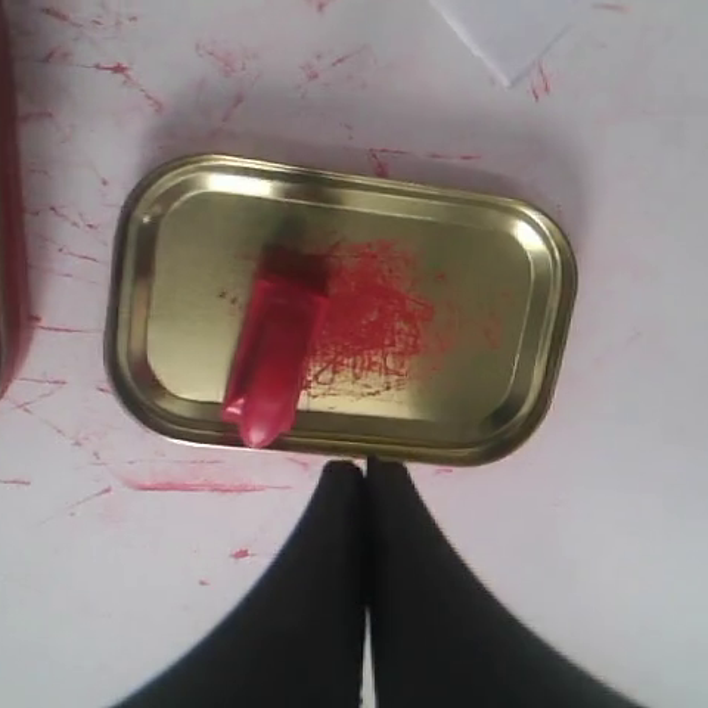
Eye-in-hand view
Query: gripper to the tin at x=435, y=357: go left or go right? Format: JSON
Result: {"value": "right"}
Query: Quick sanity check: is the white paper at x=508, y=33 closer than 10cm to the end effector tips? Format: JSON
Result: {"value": false}
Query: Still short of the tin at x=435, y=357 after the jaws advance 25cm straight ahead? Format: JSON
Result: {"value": false}
